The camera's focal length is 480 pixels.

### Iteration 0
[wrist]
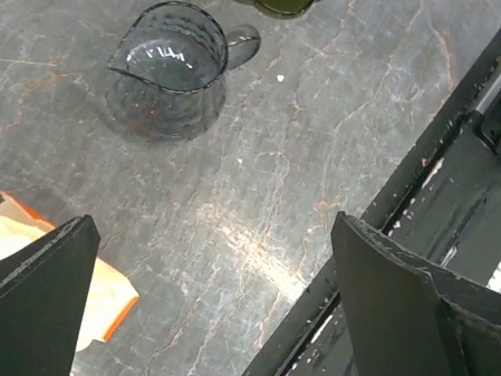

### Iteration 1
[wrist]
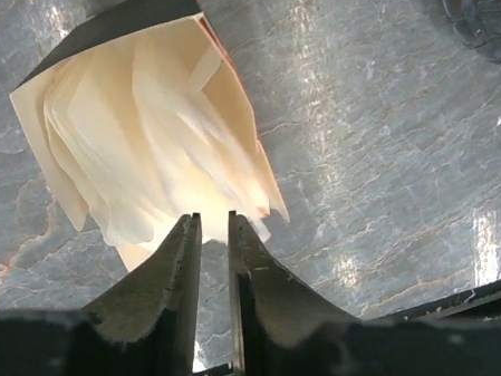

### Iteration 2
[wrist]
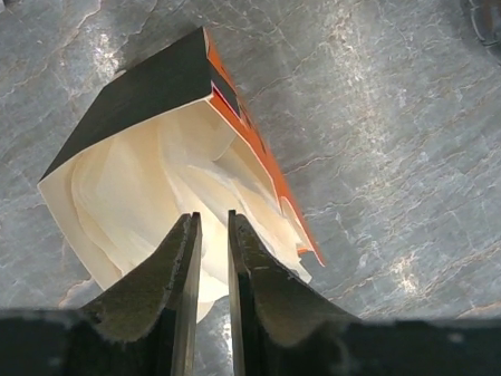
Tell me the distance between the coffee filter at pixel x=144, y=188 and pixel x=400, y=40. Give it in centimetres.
16.8 cm
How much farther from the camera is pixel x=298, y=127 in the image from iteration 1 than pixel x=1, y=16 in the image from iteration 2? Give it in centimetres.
5.6 cm
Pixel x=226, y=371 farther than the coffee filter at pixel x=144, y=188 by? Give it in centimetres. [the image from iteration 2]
17.4 cm
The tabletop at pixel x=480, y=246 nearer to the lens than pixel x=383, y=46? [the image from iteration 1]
No
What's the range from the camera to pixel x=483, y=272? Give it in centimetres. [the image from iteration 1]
35.4 cm
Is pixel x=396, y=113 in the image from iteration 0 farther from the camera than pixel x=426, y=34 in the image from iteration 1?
Yes
